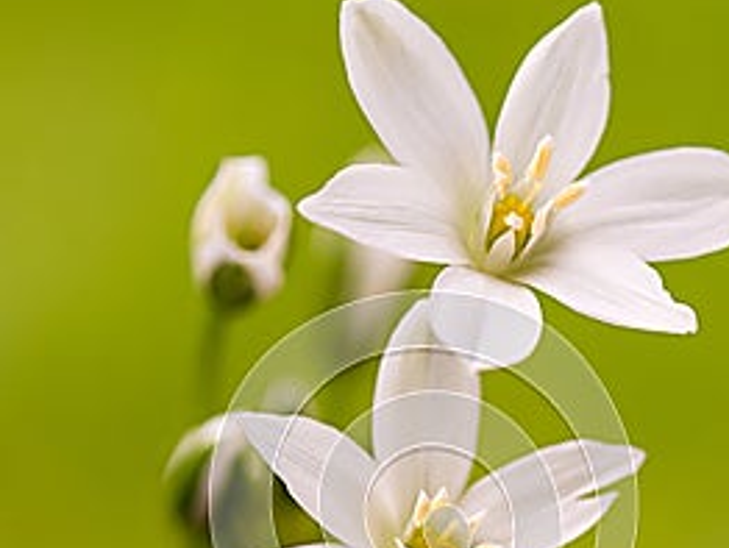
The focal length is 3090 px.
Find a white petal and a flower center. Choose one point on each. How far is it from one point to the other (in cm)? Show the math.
White petal: at (415, 95), depth ≈ 24.3 cm
Flower center: at (524, 201), depth ≈ 24.9 cm
Gap across the image ≈ 1.2 cm
Depth gap = 24.9 - 24.3 = 0.6 cm
Total distance = √(gap across the image² + depth gap²) = √(1.2² + 0.6²) = 1.3 cm
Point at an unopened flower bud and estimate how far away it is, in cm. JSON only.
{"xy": [240, 235], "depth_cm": 26.2}
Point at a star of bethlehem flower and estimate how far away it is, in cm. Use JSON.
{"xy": [521, 184], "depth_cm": 25.0}
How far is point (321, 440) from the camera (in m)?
0.233
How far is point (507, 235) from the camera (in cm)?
24.3
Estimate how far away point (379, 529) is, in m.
0.243
